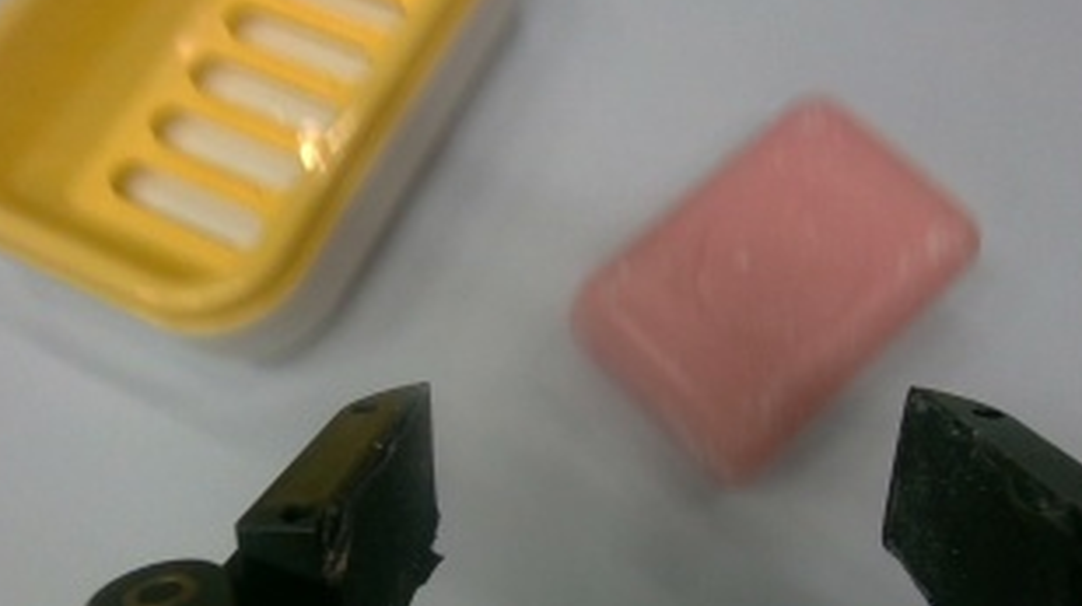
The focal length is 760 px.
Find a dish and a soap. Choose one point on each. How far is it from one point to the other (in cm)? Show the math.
Dish: at (57, 250), depth ≈ 15.2 cm
Soap: at (775, 285), depth ≈ 15.2 cm
Gap across the image ≈ 14.4 cm
Depth gap = 15.2 - 15.2 = 0.0 cm
Total distance = √(gap across the image² + depth gap²) = √(14.4² + 0.0²) = 14.4 cm
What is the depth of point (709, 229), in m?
0.16
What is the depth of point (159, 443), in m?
0.18
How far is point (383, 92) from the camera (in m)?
0.16
